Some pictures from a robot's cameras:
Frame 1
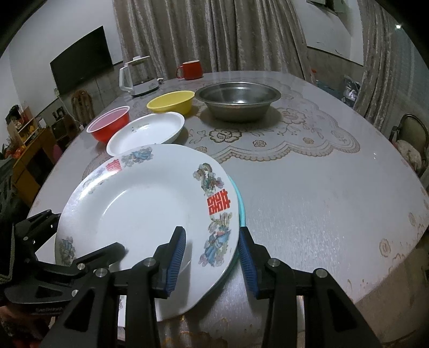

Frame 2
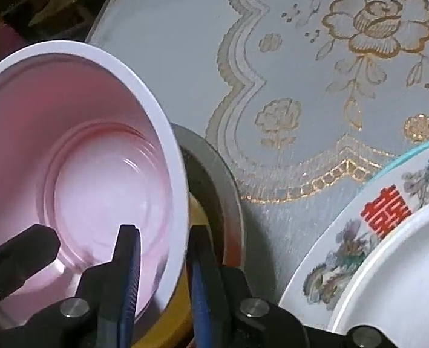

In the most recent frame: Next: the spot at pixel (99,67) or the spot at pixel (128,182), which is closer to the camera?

the spot at pixel (99,67)

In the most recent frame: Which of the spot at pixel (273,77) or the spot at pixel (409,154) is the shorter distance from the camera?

the spot at pixel (409,154)

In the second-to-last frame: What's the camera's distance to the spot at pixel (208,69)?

150.3 cm

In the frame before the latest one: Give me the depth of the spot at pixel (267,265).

7.3 cm

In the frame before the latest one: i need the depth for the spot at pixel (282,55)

118.4 cm

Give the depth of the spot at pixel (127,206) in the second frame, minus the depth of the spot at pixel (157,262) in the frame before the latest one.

8.4 cm

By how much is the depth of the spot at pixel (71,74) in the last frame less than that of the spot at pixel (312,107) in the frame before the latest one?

21.8 cm

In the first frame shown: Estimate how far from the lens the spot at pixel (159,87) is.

61.6 cm

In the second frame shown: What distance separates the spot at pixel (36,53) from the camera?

11.8 cm

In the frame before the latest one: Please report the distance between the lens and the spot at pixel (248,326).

9.6 cm

